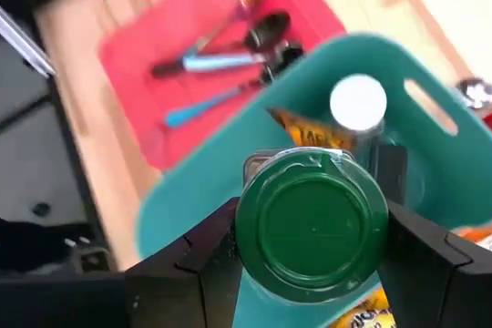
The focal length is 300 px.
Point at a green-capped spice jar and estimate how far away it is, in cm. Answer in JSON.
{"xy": [310, 225], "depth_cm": 8.2}
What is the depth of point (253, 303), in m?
0.330
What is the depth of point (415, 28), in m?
0.349
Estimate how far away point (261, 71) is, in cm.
37.6
